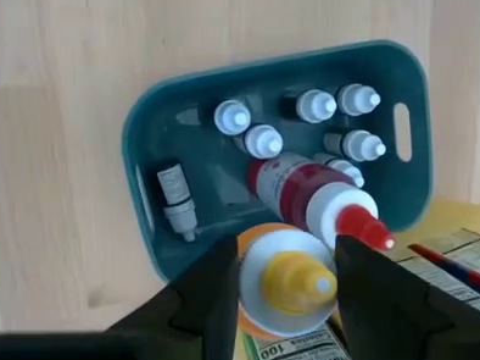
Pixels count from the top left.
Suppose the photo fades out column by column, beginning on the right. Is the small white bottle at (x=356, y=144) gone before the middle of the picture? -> Yes.
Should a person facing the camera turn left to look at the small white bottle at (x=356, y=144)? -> Yes.
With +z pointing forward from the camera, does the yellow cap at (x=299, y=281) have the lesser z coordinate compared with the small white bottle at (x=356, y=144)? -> Yes.
